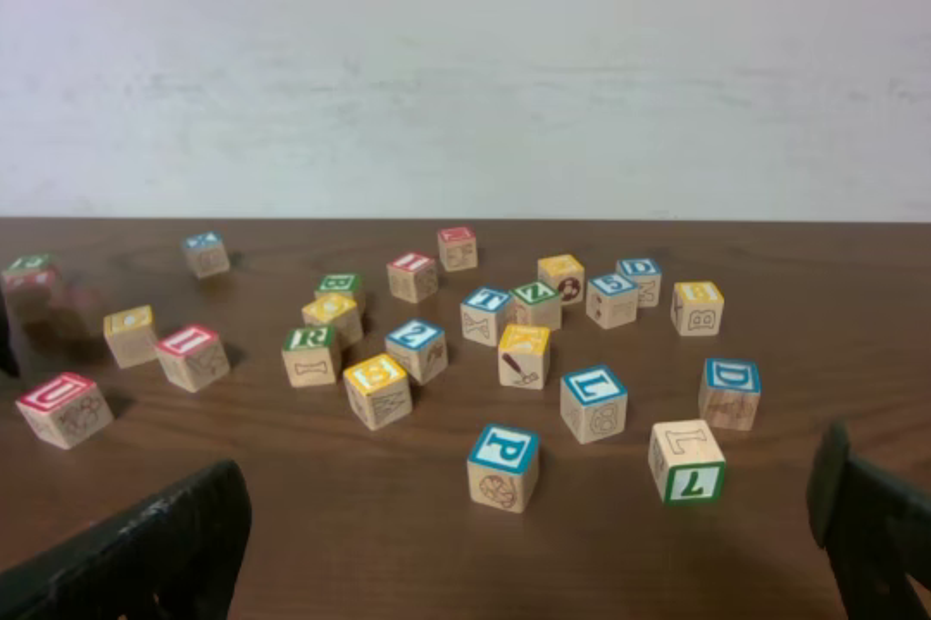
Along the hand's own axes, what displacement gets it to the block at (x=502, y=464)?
Left by 1.3 centimetres, down by 11.7 centimetres and forward by 15.1 centimetres
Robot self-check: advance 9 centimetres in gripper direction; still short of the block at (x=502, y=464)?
Yes
